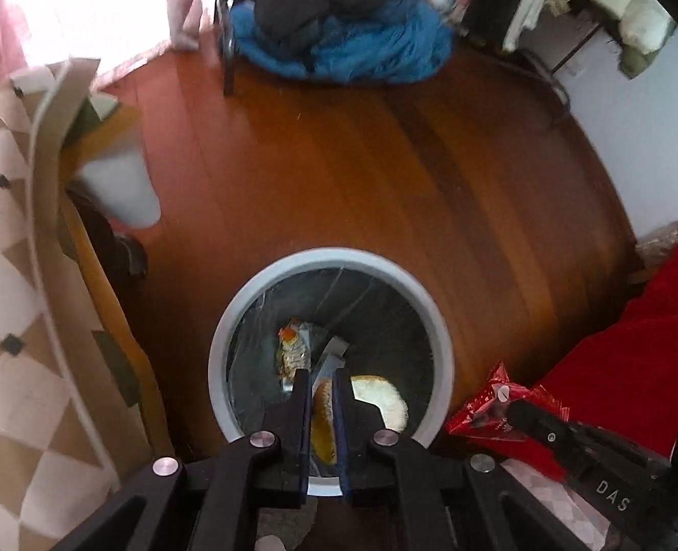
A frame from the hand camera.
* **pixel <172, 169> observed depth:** 56 cm
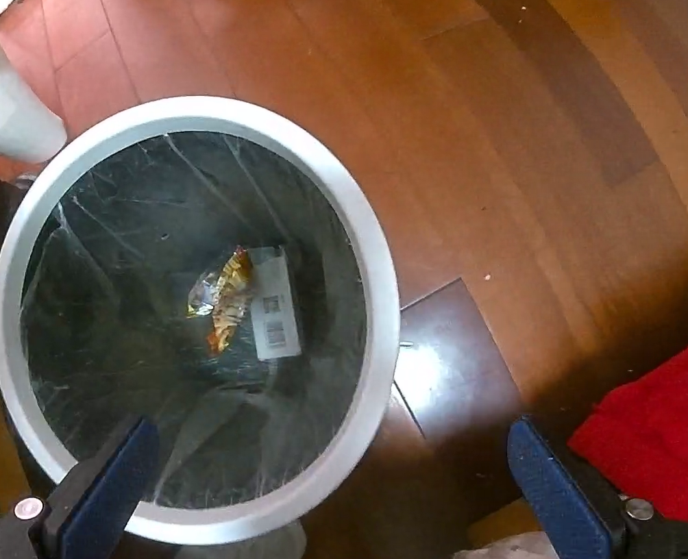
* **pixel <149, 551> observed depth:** 35 cm
